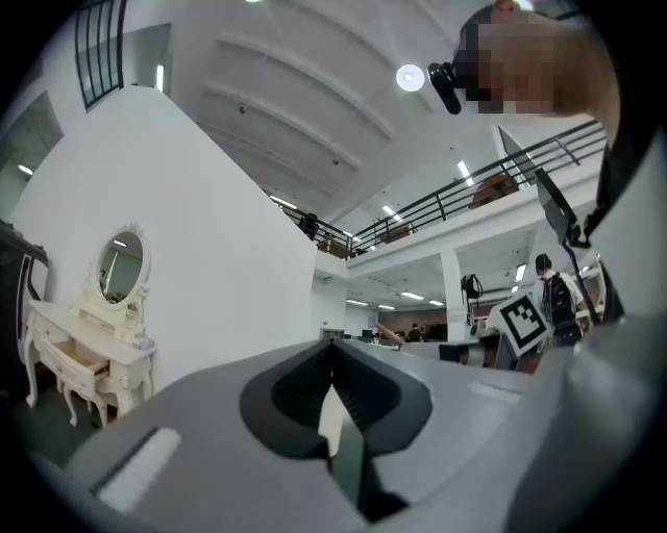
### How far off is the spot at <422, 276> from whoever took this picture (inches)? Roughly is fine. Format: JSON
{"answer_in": 156}

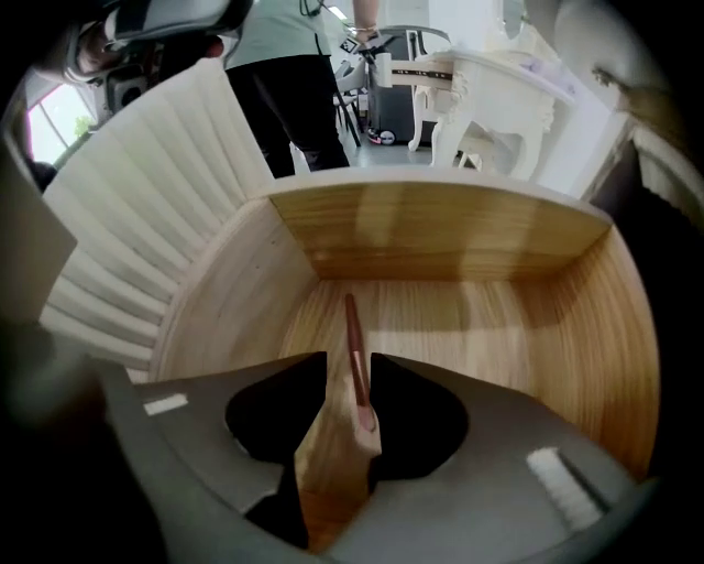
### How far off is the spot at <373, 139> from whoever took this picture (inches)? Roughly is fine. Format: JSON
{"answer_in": 51}

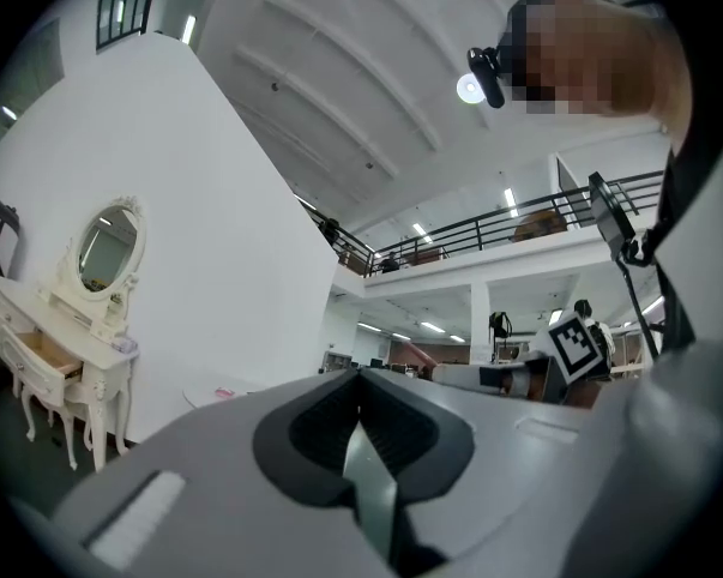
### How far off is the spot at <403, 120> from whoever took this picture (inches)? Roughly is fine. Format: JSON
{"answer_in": 129}

